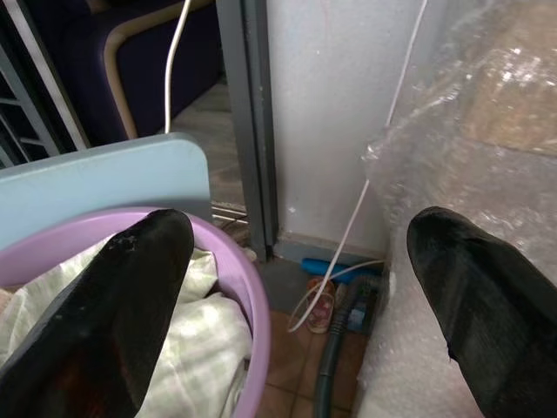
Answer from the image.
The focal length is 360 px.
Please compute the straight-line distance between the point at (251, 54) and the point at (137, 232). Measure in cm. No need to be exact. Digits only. 69
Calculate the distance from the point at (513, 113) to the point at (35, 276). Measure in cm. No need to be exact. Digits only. 45
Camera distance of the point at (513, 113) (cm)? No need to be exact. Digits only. 14
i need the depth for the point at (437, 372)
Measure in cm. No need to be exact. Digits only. 24
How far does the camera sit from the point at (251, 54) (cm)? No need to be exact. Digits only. 69
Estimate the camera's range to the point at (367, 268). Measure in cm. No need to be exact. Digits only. 95
